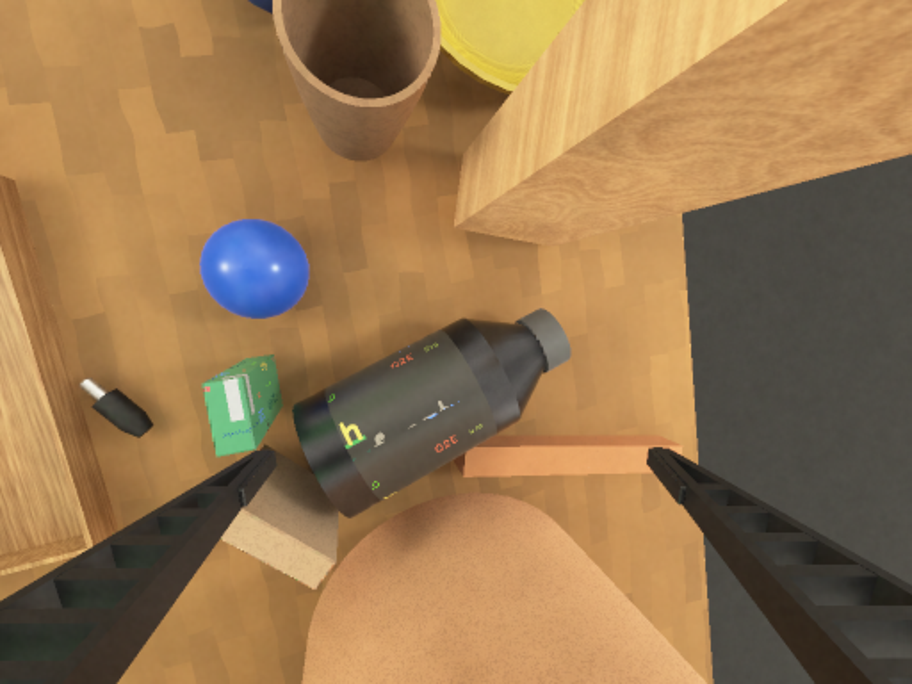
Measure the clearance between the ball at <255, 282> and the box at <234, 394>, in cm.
1.9 cm
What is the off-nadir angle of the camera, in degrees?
15 deg
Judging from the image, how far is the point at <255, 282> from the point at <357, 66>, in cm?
11.3 cm
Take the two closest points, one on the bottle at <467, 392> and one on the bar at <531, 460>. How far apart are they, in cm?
0.6 cm
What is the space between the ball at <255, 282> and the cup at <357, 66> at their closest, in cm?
4.3 cm
